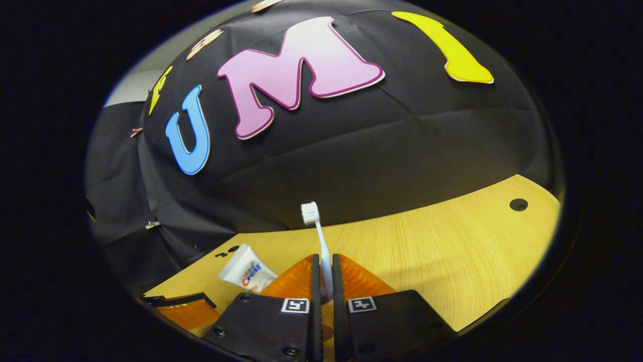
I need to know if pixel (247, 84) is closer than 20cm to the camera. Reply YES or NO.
NO.
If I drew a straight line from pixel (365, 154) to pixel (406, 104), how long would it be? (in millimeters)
141mm.
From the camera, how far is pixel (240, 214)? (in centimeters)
52.8cm.
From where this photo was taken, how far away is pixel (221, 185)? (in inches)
17.7in.
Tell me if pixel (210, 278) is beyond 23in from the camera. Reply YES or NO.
NO.
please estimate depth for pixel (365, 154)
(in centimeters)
30.3cm.
